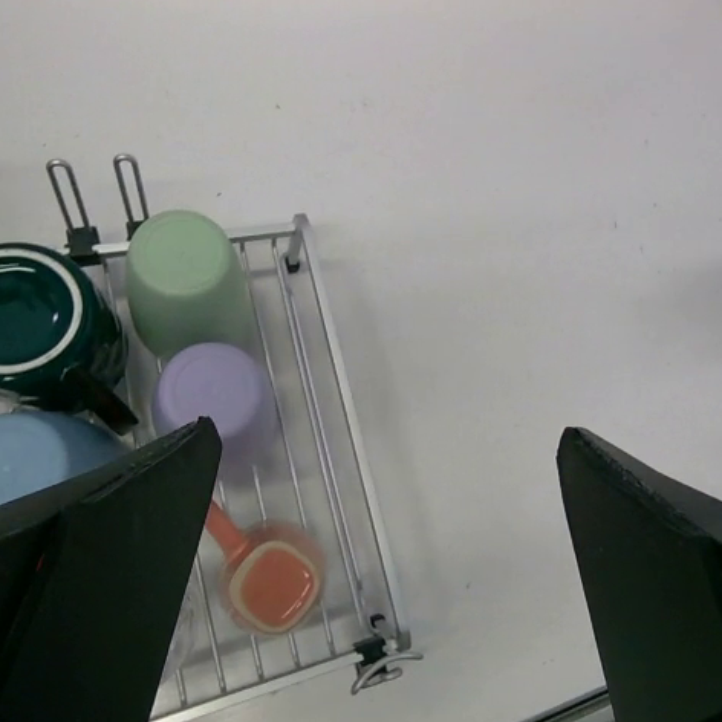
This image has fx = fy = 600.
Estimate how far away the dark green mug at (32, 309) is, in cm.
32.2
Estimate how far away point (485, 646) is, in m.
0.47
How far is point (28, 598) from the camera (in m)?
0.08
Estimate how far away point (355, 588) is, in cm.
45.3
